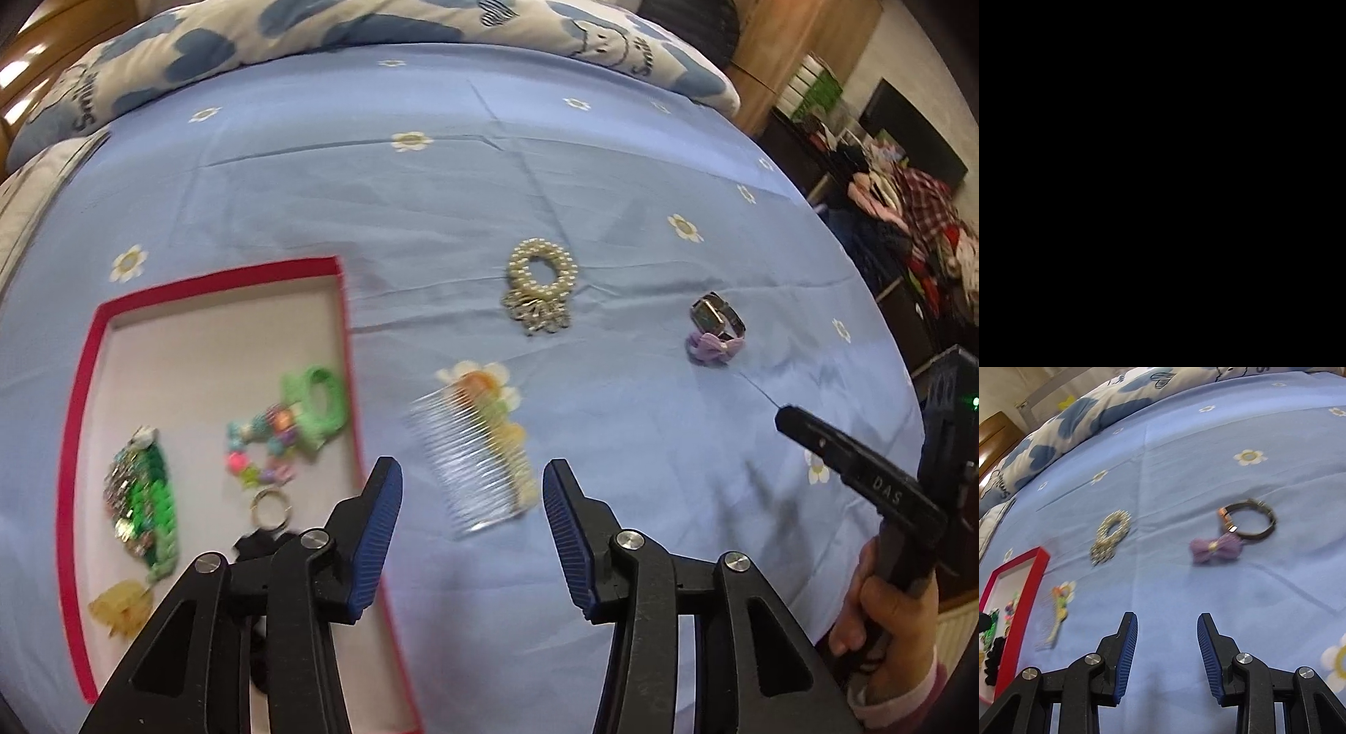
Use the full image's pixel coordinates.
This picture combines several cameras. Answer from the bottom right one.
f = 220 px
Between the purple bow located at (1215, 548) and the surface at (1111, 479), the lens is nearest to the purple bow located at (1215, 548).
In the depth comparison of the surface at (1169, 461) and the surface at (1148, 534), the closer one is the surface at (1148, 534).
In terms of distance to the camera, between the surface at (1254, 596) and the surface at (1107, 530) the larger belongs to the surface at (1107, 530).
Looking through the camera, the surface at (1211, 530) is about 0.240 metres away.
The camera depth at the surface at (1080, 587) is 0.270 metres.
The vector from the purple bow located at (1215, 548) to the surface at (1080, 587) has a length of 0.183 metres.
